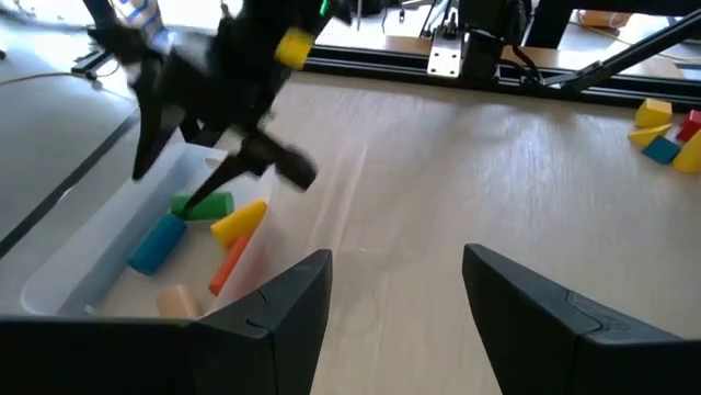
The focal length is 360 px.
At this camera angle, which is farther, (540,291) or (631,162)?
(631,162)

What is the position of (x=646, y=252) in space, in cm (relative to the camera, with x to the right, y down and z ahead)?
(31.2, 5.5, 37.4)

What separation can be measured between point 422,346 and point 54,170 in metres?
2.092

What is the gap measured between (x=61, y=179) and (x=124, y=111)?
54.8 centimetres

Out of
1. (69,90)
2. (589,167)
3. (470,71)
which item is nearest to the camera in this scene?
(589,167)

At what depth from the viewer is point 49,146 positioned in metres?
1.835

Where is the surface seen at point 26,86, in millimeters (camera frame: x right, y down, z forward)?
(-2060, -722, 2212)

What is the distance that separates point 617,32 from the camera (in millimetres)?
2433

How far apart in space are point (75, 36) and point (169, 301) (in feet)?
10.895

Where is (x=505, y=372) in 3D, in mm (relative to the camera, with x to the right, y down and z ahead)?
(34, 39, 80)

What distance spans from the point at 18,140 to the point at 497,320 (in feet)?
8.423

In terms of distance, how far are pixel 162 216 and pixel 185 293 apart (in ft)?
0.321

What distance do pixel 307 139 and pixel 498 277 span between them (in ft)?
1.458

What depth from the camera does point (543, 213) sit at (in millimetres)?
411

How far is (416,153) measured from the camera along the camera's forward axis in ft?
1.578

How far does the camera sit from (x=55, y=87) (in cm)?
220.7

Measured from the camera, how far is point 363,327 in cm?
32.8

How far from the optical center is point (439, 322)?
0.330 meters

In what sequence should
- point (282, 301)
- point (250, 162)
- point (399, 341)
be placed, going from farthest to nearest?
point (399, 341)
point (250, 162)
point (282, 301)

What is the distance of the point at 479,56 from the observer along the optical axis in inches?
21.46

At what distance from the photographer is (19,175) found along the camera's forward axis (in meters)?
1.695

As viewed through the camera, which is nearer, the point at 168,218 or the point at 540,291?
the point at 540,291

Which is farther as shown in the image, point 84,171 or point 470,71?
point 84,171
